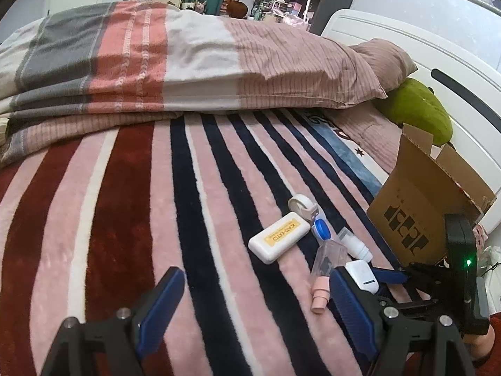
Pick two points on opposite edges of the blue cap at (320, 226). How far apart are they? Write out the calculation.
True size ≈ 3.1 cm
Edges: (317, 219), (327, 240)
Size in pixels = √((327 − 317)² + (240 − 219)²) = 23 px
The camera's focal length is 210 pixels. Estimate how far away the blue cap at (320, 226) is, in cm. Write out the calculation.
Depth = focal length × true size / size in pixels = 210 × 3.1 / 23 = 28.3 cm
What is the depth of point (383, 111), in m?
0.639
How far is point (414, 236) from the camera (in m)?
0.258
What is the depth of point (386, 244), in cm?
30.6
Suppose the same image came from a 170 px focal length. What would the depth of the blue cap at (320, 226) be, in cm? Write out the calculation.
Depth = focal length × true size / size in pixels = 170 × 3.1 / 23 = 22.9 cm
